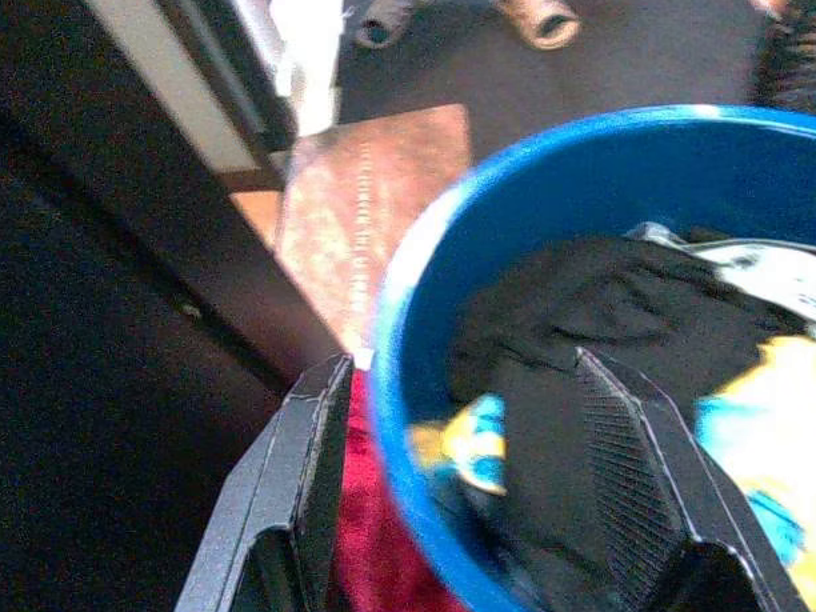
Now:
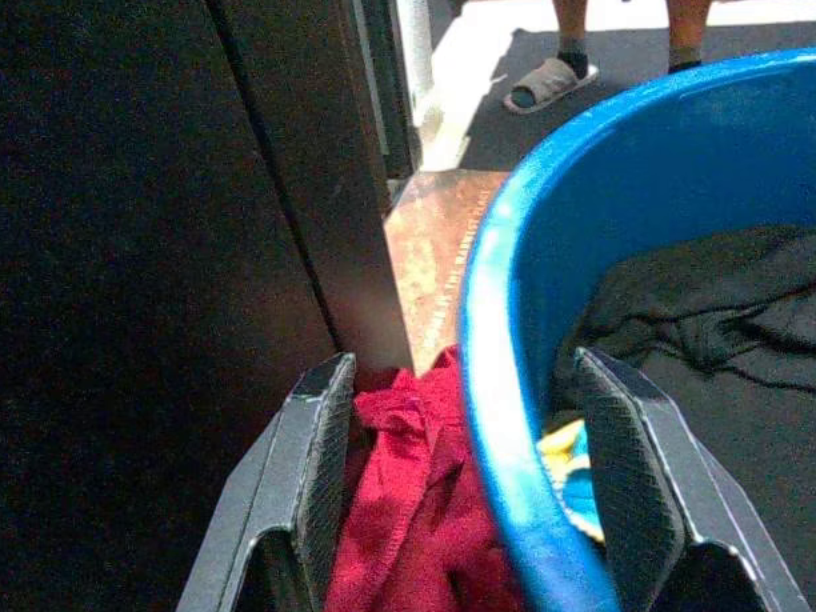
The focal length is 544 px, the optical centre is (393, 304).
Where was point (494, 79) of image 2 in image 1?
[344, 13]
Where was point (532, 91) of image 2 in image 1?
[382, 23]
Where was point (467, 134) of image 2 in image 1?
[335, 84]
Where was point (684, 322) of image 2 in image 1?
[517, 330]
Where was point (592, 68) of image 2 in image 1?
out of view
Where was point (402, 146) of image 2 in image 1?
[276, 119]
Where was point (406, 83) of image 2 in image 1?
[260, 59]
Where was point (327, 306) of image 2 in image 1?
[276, 374]
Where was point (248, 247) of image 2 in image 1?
[217, 385]
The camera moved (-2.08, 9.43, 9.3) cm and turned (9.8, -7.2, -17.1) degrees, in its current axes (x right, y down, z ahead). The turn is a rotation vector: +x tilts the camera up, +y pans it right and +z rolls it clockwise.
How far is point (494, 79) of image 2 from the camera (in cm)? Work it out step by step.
Match in image 1: (344, 13)
Lens distortion: small
Corrected for the turn = (344, 13) rotated by (-9.8, 7.2, 17.1) degrees = (481, 130)
Parallax in y = 130 - 79 = 51 px
Pixels from centre = 130 - 304 = -174 px
Depth = (focal length * move down - pixels from centre * move ahead) / parallax = (544 * 9.43 - (-174) * 9.3) / 51 = (5129.92 - (-1618.2)) / 51 = 6748.12 / 51 = 132.3 cm
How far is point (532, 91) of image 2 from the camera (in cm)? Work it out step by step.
Match in image 1: (382, 23)
Lens distortion: small
Corrected for the turn = (382, 23) rotated by (-9.8, 7.2, 17.1) degrees = (514, 146)
Parallax in y = 146 - 91 = 55 px
Pixels from centre = 146 - 304 = -158 px
Depth = (focal length * move down - pixels from centre * move ahead) / parallax = (544 * 9.43 - (-158) * 9.3) / 55 = (5129.92 - (-1469.4)) / 55 = 6599.32 / 55 = 120.0 cm
